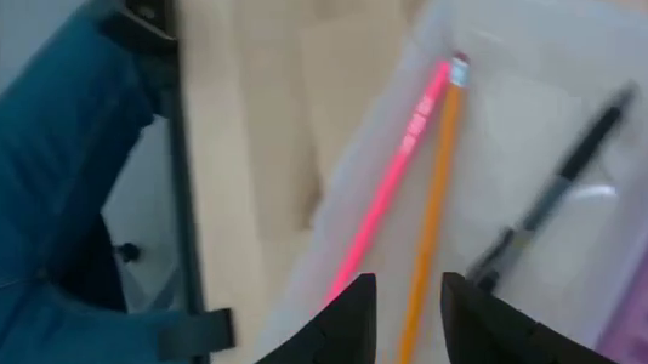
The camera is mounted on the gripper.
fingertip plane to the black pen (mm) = 77
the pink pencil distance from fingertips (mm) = 116
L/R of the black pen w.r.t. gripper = right
